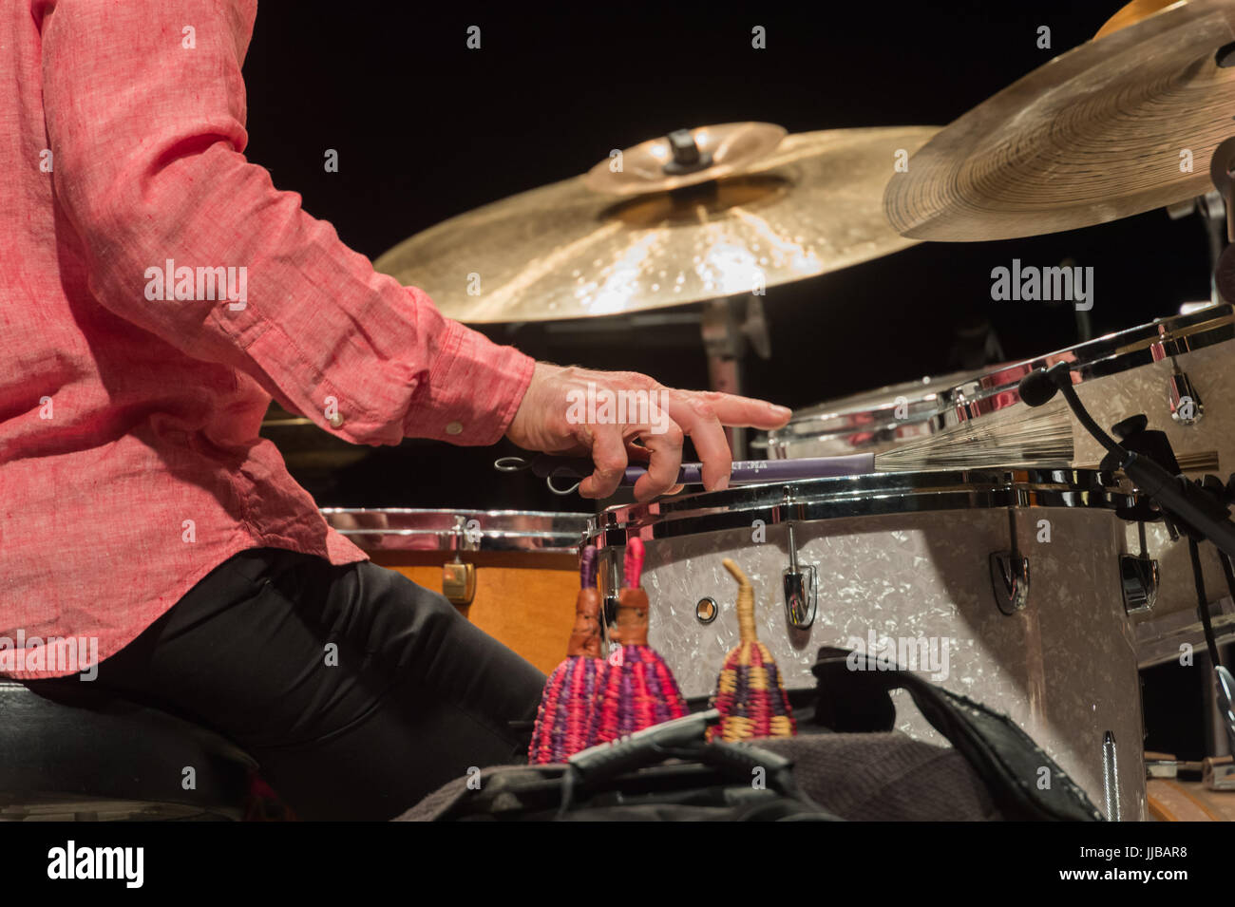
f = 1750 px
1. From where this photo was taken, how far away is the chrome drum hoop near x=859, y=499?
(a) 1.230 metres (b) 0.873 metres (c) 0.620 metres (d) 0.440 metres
(a) 1.230 metres
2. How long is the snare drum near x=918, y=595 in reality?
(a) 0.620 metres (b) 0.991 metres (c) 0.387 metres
(c) 0.387 metres
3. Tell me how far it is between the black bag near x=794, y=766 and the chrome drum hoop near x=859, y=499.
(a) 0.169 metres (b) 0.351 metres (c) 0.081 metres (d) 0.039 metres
(b) 0.351 metres
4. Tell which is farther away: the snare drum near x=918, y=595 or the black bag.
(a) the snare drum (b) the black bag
(a) the snare drum
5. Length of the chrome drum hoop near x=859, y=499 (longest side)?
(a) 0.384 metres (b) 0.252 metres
(a) 0.384 metres
